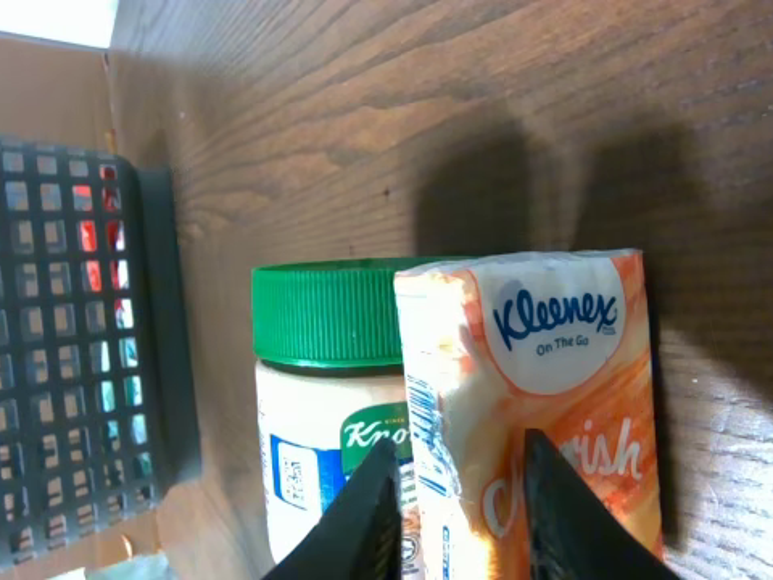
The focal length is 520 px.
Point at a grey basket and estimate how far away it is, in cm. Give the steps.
Pixel: (57, 459)
Edges: (66, 149), (66, 543)
Size in pixels = 543 - 149 = 394 px
True size ≈ 34.6 cm
Depth = focal length · true size / size in pixels = 520 · 34.6 / 394 = 45.7 cm
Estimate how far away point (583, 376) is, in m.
0.100
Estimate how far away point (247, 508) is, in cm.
40.1
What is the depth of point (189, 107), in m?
0.432
